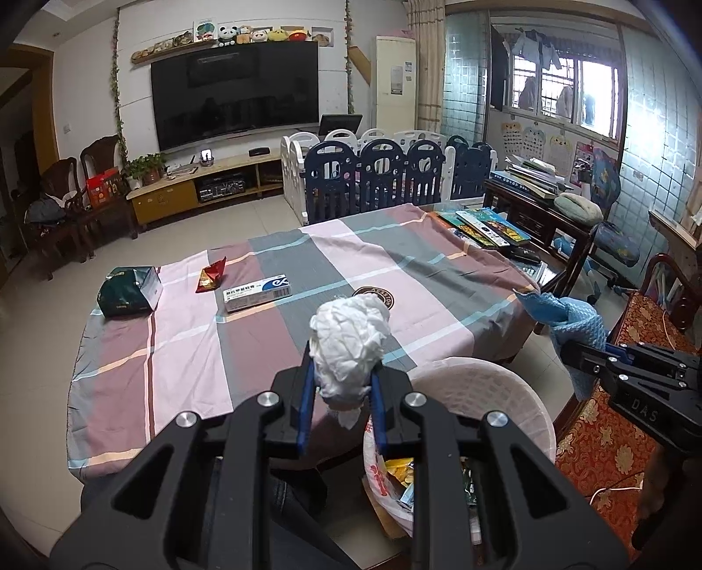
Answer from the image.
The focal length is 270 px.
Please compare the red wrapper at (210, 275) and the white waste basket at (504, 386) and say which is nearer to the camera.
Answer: the white waste basket
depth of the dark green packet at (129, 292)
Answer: 45.5 centimeters
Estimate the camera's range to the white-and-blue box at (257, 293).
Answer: 50.9 centimeters
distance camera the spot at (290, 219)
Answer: 202.4 centimeters
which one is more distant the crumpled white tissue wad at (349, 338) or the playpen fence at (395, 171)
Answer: the playpen fence
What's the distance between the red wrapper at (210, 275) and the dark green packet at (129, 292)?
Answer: 19.9 centimeters
